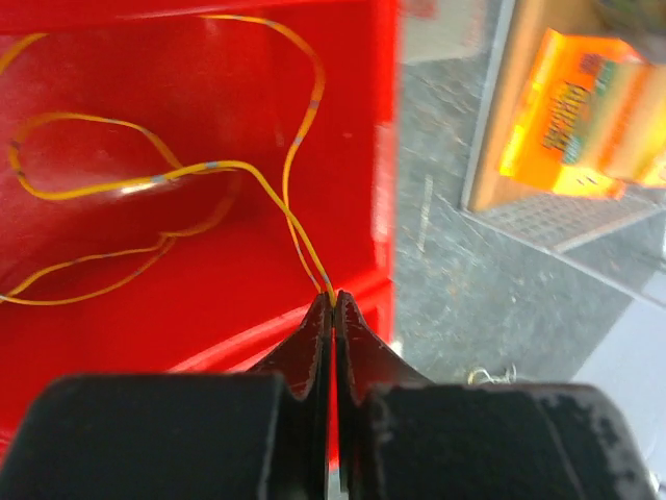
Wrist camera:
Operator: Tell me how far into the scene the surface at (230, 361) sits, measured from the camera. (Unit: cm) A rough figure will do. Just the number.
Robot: 15
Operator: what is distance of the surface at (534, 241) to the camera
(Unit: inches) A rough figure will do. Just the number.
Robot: 11
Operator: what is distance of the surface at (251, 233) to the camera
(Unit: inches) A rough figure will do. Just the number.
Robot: 8
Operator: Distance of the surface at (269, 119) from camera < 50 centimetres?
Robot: yep
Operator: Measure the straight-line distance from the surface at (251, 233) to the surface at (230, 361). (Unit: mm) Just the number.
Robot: 75
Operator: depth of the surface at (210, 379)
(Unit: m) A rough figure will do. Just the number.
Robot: 0.03
